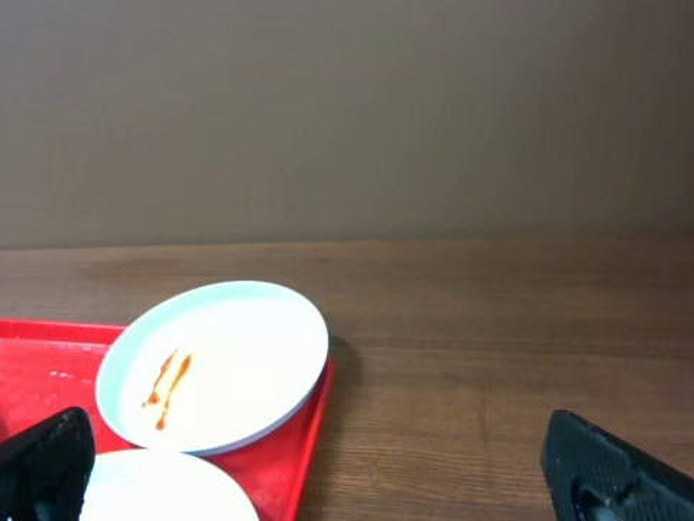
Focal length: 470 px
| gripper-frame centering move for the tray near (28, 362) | Left by 0.270 meters / down by 0.195 meters. |
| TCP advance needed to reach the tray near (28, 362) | 0.278 meters. |
